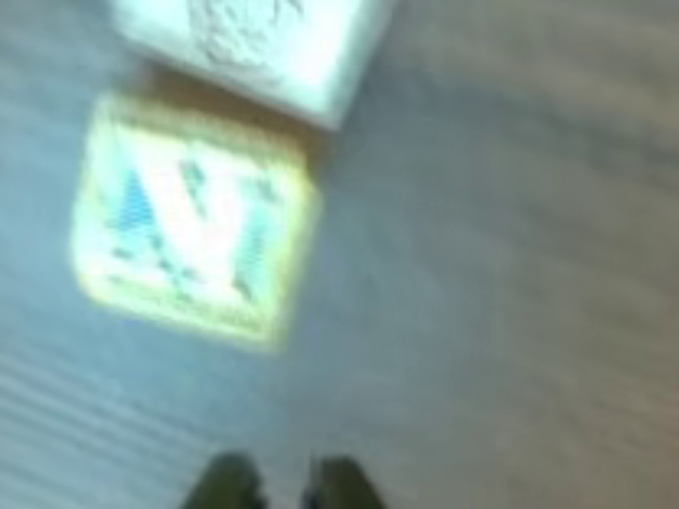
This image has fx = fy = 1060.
1. Range to the point at (x=569, y=311)? Tell me briefly.
I'd estimate 18.4 cm.
2. Report the depth value at the point at (x=638, y=8). Tell me briefly.
15.5 cm.
3. What's the depth of the point at (x=184, y=243) in this frame? Tell me briefly.
The point at (x=184, y=243) sits about 14.7 cm away.
